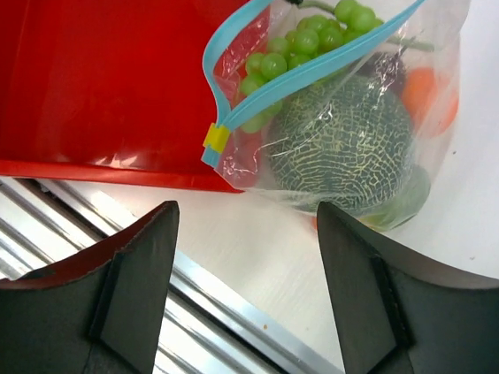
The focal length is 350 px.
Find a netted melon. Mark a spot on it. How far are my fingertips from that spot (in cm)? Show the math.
Where the fingertips would meet: pixel (246, 210), depth: about 14.9 cm
Netted melon: pixel (340, 150), depth: about 23.8 cm
Ahead = object depth - fingertip depth = 23.8 - 14.9 = 8.9 cm
Right of the fingertips: about 6.3 cm
Down from the fingertips: about -3.0 cm
Distance = sqrt(ahead^2 + right^2 + down^2) = sqrt(8.9^2 + 6.3^2 + (-3.0)^2) = 11.3 cm
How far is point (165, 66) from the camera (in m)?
0.401
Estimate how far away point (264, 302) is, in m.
0.371
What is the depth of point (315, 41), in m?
0.248
